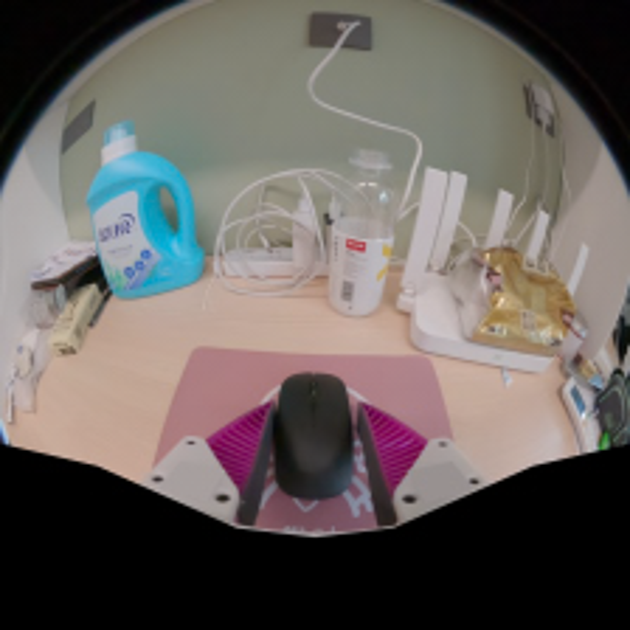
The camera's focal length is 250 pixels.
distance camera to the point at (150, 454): 0.152 meters
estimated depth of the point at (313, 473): 0.123 meters
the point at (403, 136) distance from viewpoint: 0.258 meters
